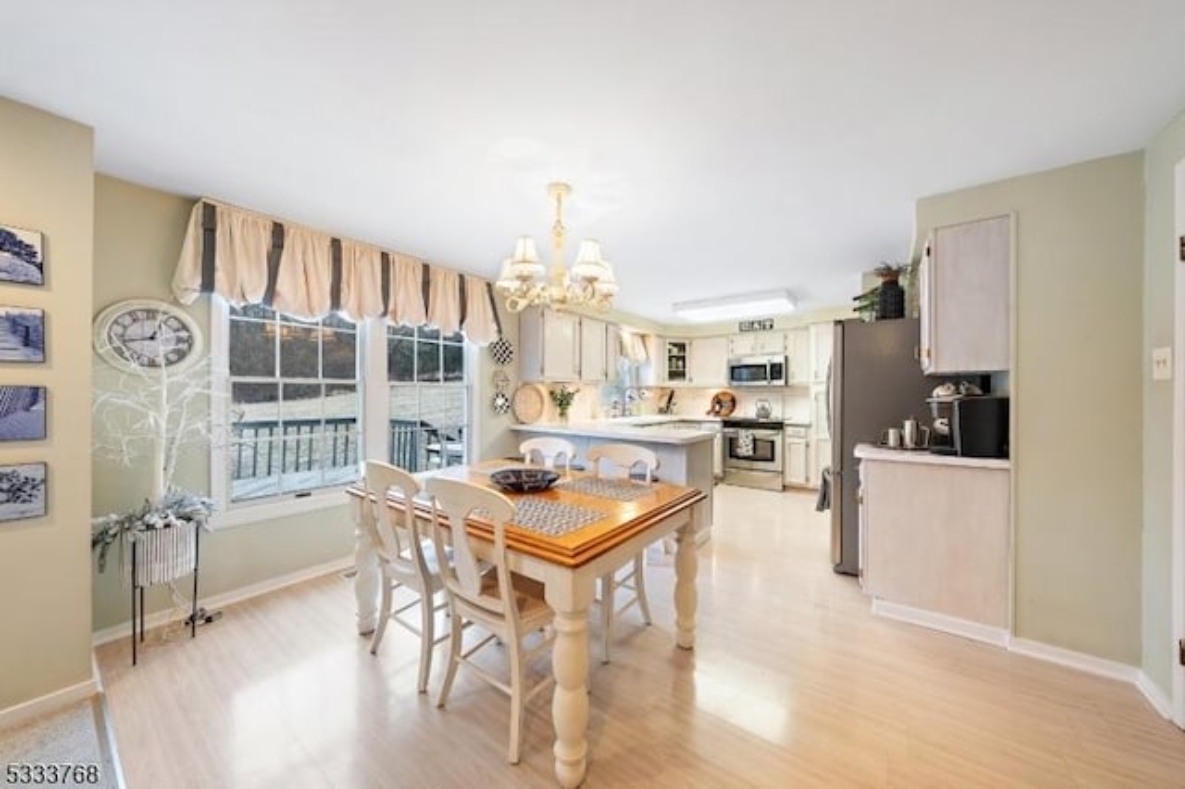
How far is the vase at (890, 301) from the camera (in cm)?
313.7
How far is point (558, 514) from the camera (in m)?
1.861
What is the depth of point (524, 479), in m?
2.322
